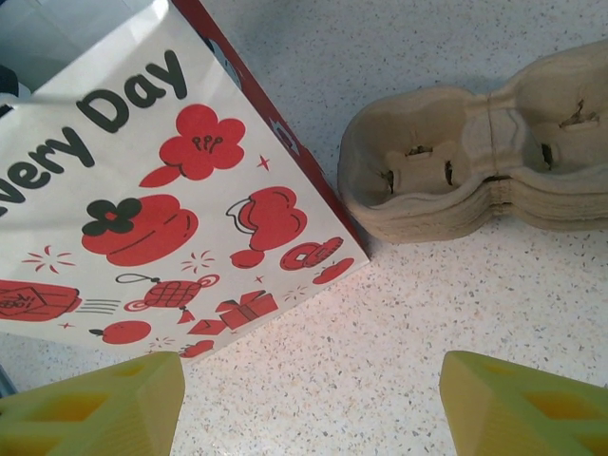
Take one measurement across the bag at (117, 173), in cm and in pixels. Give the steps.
Real span ≈ 27.1 cm
Endpoints: (43, 41), (215, 348)
Span in the image = √((215 − 43)² + (348 − 41)²) = 352 px
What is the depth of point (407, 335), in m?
0.301
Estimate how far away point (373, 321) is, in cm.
31.6
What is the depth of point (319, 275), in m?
0.324
